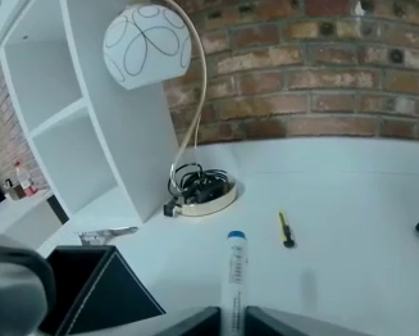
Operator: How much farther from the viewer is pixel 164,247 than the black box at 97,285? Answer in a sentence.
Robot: Taking the black box at 97,285 as the reference, pixel 164,247 is farther away by 18.5 centimeters.
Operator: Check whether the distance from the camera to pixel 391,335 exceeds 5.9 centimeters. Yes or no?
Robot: Yes
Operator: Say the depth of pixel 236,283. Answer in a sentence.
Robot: The distance from the camera to pixel 236,283 is 10.4 centimeters.
